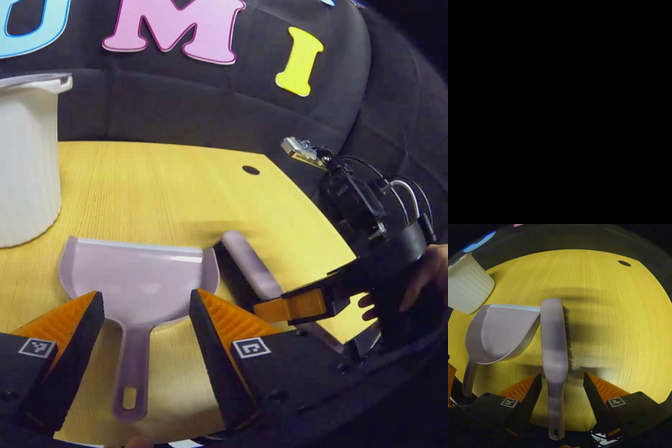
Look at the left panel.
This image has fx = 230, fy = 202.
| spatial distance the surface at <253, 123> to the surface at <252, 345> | 0.688 meters. |
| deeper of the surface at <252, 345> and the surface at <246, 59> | The surface at <246, 59>. |
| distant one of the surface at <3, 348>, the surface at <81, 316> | The surface at <81, 316>. |
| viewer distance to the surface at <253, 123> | 0.641 meters. |
